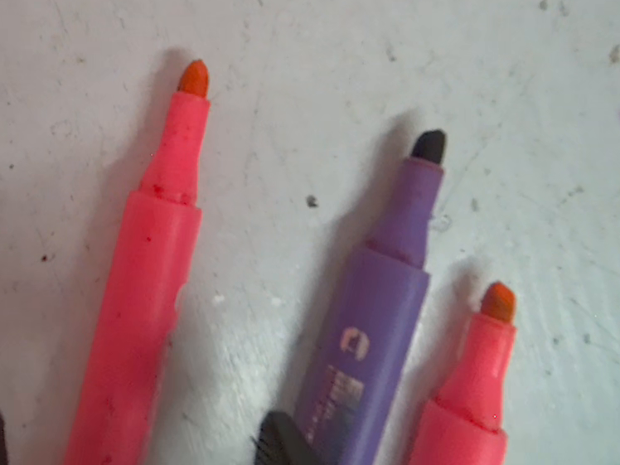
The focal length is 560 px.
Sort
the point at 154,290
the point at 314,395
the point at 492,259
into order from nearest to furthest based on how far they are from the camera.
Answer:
the point at 154,290 < the point at 314,395 < the point at 492,259

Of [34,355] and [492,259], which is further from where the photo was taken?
[492,259]

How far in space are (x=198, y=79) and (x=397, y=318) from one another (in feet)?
0.187

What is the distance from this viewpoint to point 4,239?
3.96 inches

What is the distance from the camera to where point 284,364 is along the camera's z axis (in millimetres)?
127

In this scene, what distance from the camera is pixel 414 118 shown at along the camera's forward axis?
0.132 m

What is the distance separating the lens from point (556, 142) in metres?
0.145

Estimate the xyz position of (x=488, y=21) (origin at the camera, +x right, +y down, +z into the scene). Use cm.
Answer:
(3.7, -4.4, 13.5)

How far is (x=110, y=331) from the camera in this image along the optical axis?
4.01 inches

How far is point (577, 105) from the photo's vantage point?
0.146 meters

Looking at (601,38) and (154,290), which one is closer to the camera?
(154,290)

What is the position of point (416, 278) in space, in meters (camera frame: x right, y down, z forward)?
(0.018, 0.007, 0.120)

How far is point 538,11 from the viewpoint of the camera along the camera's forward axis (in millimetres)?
140

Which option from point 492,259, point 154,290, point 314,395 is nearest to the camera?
point 154,290

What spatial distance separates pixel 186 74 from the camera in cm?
10.5

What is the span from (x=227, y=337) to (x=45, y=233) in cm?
4.3

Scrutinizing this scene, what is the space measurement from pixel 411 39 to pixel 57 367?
0.325 ft

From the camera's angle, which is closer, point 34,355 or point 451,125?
point 34,355

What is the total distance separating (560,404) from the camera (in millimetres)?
154

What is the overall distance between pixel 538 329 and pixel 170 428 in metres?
0.084

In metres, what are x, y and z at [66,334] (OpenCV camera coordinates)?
(-0.048, 0.020, 0.108)

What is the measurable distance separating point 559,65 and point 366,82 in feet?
0.148
